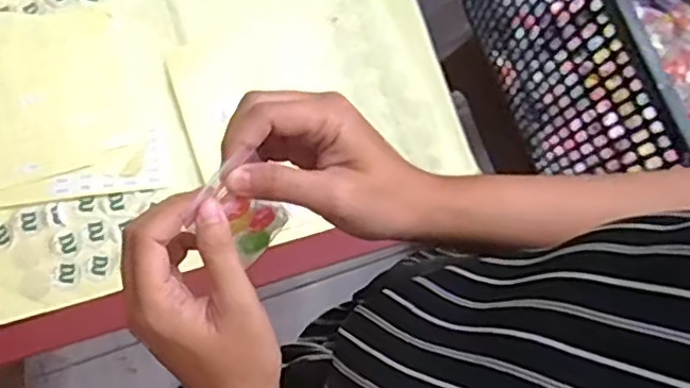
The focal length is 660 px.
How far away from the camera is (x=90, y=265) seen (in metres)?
0.589

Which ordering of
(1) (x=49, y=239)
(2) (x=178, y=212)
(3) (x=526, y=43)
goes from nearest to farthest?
(2) (x=178, y=212)
(1) (x=49, y=239)
(3) (x=526, y=43)

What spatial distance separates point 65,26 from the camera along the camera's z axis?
634 millimetres

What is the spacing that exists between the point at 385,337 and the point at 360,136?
95 millimetres

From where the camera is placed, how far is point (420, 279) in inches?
12.99

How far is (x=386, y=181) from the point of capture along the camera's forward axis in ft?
1.061

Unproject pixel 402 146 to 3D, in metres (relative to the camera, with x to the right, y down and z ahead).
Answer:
(0.050, -0.046, 0.667)

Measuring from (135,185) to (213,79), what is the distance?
0.133m

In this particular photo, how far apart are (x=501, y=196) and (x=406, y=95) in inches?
13.36

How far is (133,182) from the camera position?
0.609m

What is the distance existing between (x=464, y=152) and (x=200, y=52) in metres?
0.276

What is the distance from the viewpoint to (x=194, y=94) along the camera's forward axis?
0.642 metres

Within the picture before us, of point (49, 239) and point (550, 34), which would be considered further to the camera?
point (550, 34)

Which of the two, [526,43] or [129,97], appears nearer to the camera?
[129,97]

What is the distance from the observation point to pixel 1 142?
1.936ft

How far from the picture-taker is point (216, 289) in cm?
29.8

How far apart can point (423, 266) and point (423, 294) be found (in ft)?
0.057

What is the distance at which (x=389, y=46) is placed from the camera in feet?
2.246

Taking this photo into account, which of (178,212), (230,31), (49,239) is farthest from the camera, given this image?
(230,31)

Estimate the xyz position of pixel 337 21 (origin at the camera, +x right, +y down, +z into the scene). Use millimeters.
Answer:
(-12, -175, 692)

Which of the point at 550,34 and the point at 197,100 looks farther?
the point at 550,34

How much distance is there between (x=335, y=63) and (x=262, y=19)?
87 mm

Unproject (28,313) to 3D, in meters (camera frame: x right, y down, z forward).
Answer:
(-0.295, 0.111, 0.567)
